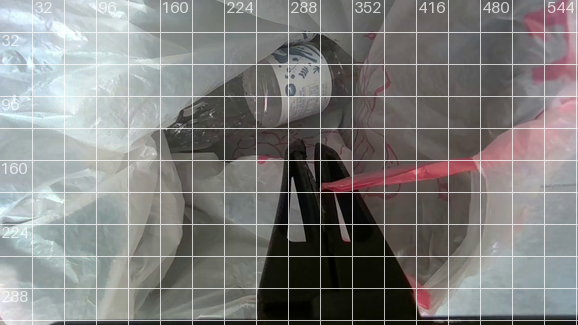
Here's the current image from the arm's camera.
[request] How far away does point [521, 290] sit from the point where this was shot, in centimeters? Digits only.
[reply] 47.5
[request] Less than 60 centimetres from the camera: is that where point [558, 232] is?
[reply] Yes
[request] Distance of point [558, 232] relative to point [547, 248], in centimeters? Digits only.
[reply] 3.2
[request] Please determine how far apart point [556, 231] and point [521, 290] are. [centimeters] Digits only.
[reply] 12.7
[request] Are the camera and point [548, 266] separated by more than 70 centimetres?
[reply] No
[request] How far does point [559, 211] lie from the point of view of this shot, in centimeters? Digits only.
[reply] 39.7
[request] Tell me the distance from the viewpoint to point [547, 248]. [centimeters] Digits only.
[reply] 43.0
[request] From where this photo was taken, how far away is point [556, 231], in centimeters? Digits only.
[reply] 41.4
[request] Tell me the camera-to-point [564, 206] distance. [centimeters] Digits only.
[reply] 39.3
